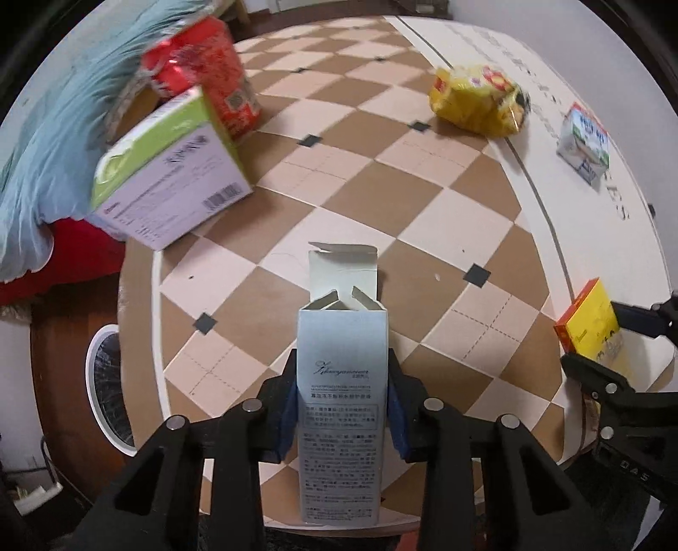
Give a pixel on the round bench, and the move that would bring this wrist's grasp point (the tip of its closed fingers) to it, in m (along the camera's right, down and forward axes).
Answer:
(424, 237), offset (0.051, -0.065, 0.021)

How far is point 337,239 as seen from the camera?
6.17 inches

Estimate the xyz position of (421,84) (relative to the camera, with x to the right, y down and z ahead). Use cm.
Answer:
(7.7, -19.5, 18.5)

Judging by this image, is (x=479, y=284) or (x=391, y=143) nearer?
(x=479, y=284)

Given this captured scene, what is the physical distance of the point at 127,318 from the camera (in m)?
0.161

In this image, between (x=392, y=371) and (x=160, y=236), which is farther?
(x=160, y=236)

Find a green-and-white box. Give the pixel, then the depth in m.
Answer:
(170,178), 0.134 m

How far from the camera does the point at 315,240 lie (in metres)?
0.158

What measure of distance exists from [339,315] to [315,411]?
0.037 meters

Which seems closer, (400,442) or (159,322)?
(400,442)

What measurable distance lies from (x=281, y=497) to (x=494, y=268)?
0.660 ft

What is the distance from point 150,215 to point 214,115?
87mm

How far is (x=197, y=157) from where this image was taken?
0.442ft

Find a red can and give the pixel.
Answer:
(208, 81)

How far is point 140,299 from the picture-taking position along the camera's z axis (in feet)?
0.536

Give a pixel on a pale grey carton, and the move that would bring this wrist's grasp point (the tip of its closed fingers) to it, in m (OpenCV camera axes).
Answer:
(341, 428), offset (0.000, 0.017, -0.046)

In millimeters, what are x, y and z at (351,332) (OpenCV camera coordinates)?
(4, 17, 93)

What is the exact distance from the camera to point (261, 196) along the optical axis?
0.556 ft

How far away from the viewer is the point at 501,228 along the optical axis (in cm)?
14.8

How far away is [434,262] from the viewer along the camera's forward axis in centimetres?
14.8

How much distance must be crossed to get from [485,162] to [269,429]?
0.212 metres

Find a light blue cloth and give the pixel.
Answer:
[55, 140]
